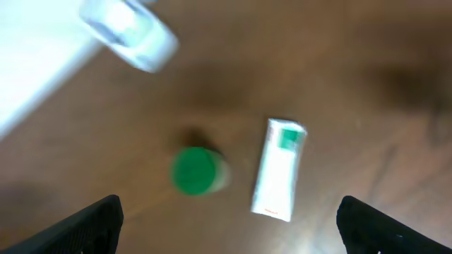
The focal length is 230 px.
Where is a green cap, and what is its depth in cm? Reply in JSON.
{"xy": [194, 170], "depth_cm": 30.3}
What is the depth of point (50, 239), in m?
0.061
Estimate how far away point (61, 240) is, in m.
0.064
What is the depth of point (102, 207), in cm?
8.4
